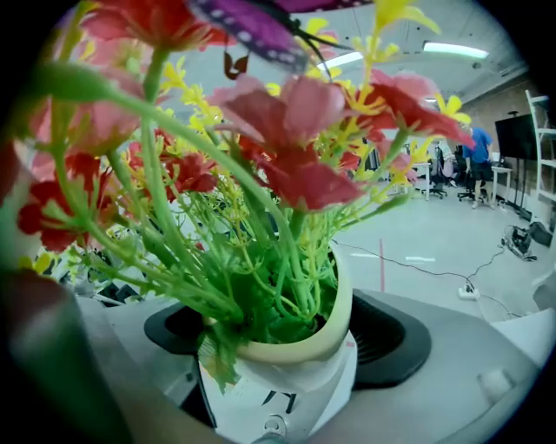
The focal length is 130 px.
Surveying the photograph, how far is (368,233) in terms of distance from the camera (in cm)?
150.5

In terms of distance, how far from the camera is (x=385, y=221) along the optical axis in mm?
1634

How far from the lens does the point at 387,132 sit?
3.396 meters

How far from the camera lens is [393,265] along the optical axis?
0.925 metres

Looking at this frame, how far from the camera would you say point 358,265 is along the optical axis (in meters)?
1.090

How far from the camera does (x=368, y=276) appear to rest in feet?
3.075

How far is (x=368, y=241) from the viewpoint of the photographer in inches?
53.68
